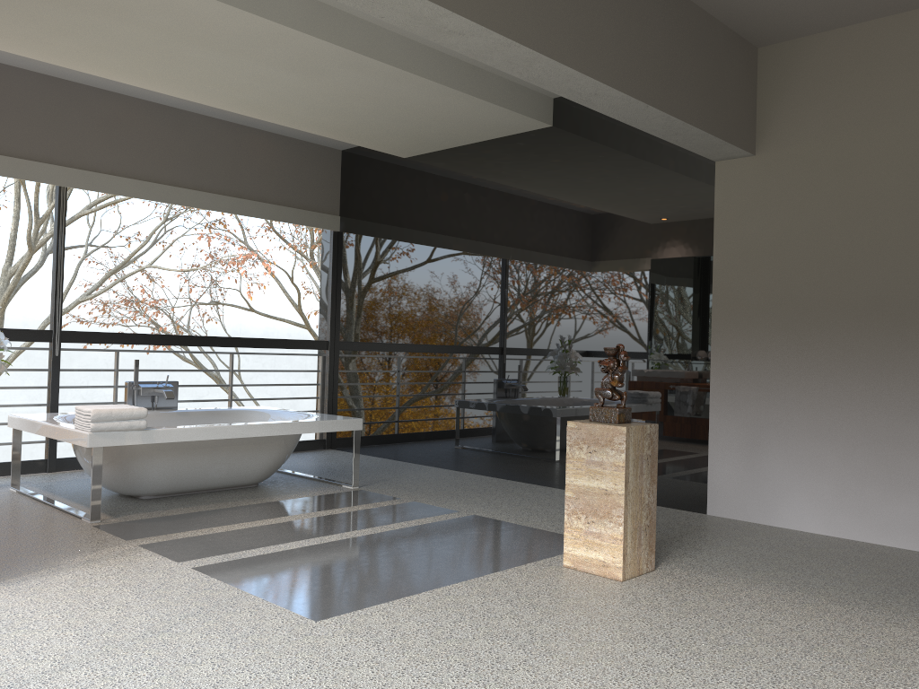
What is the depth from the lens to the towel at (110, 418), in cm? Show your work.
Edges: (74, 419), (146, 416)
Real size across the view ≈ 41.9 cm
Size in the image = √((146 - 74)² + (419 - 416)²) = 72 px
Focal length ≈ 800 px
Depth = focal length × real size / size in the image = 800 × 41.9 / 72 = 465.6 cm
